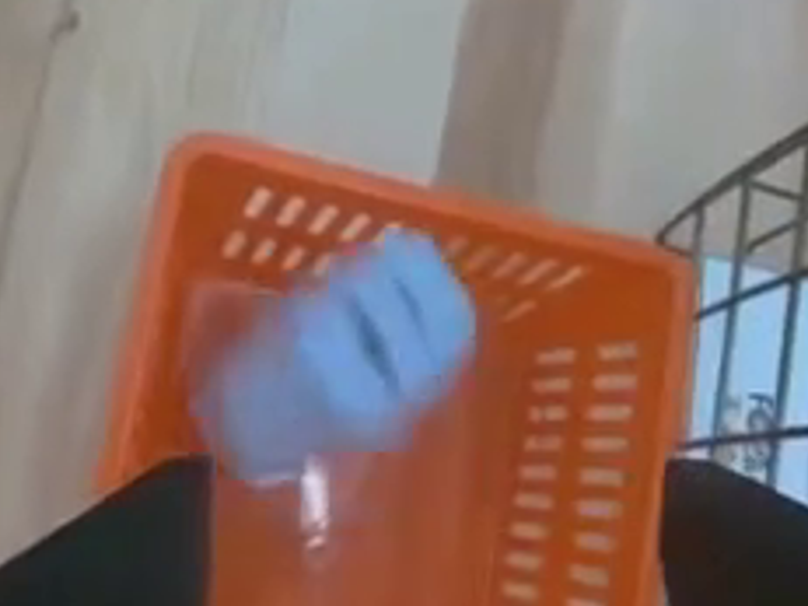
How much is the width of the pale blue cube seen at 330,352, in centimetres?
3.8
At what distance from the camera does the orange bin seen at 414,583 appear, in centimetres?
27.1
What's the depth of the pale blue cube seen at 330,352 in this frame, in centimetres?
22.3
